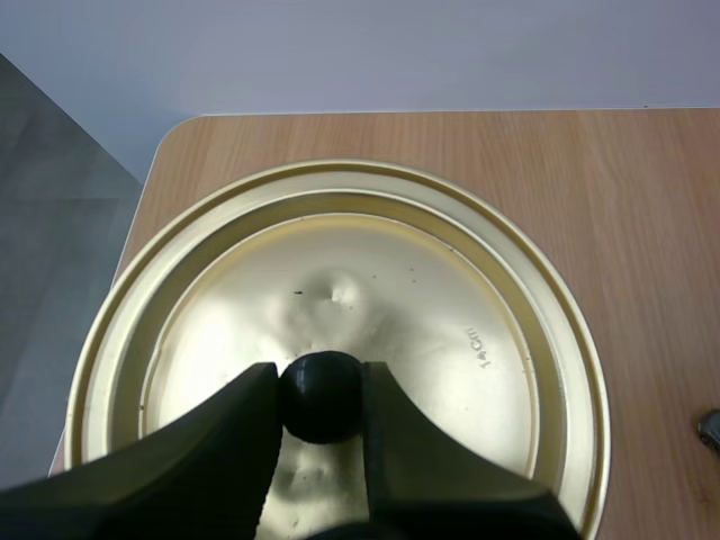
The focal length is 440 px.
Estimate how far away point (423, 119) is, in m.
0.433
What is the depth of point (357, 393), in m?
0.115
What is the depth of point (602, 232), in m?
0.364
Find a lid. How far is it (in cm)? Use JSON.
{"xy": [371, 261], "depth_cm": 15.7}
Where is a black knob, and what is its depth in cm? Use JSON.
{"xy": [321, 385], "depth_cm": 11.4}
